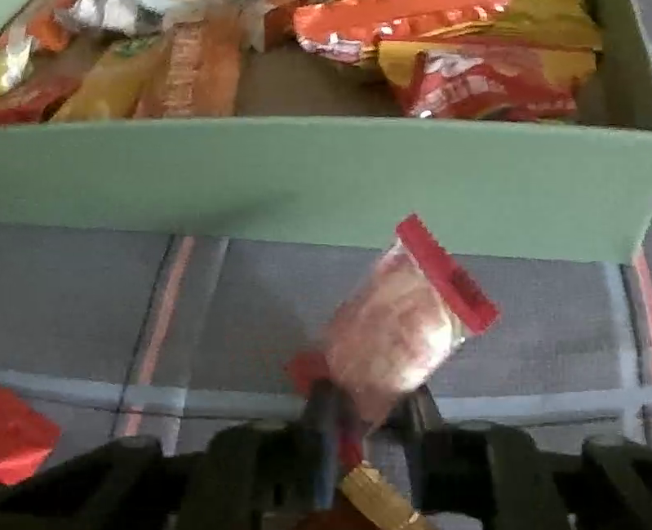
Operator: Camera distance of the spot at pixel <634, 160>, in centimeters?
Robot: It's 15.3 cm away.
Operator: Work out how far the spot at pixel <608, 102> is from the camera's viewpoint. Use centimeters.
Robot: Estimated at 22.4 cm.
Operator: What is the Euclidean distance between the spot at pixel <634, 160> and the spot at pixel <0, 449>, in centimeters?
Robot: Somewhere around 21.0 cm.
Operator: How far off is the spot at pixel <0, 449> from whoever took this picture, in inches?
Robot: It's 6.6 in away.
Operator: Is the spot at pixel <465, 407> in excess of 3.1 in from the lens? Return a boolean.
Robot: True
